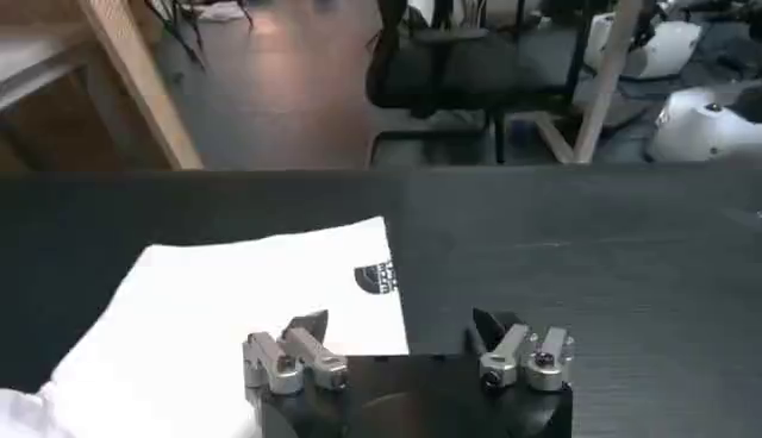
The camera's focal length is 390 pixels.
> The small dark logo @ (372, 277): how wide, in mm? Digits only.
25
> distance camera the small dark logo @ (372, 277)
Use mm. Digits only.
260
